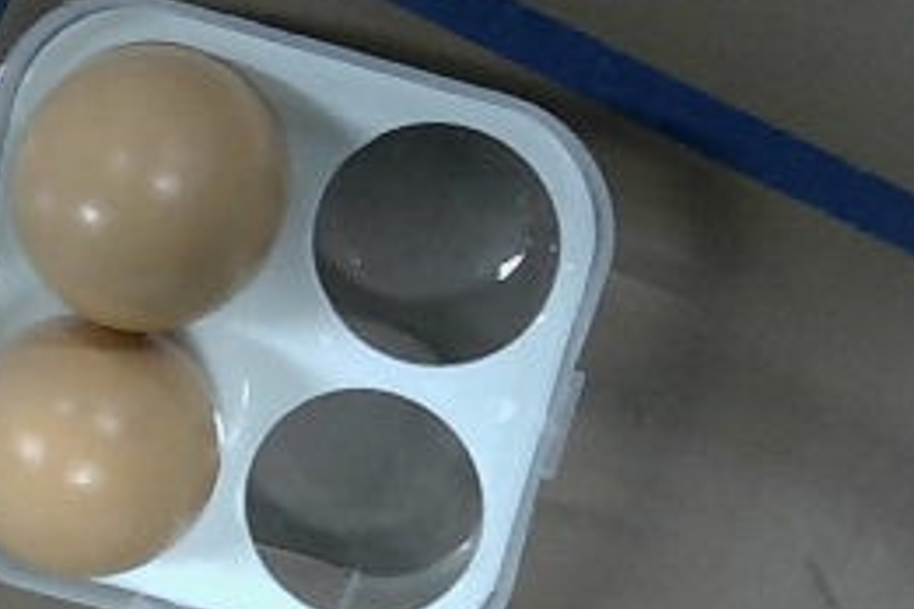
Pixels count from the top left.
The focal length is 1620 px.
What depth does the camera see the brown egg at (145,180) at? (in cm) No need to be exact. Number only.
24
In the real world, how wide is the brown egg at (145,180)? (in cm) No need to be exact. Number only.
4
